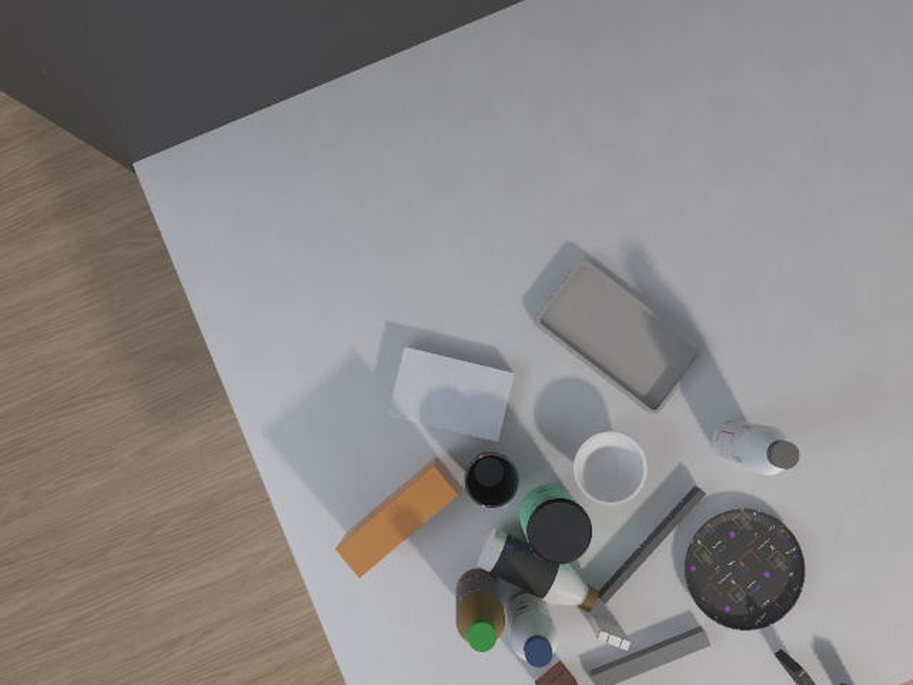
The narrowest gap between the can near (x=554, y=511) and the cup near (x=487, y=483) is 23 millimetres.
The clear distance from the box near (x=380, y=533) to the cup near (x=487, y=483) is 9 millimetres.
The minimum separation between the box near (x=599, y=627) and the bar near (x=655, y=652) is 30 millimetres.
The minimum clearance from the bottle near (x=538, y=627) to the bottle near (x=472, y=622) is 13 millimetres.
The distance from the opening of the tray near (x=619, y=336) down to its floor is 13 millimetres.
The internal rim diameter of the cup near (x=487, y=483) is 58 millimetres.
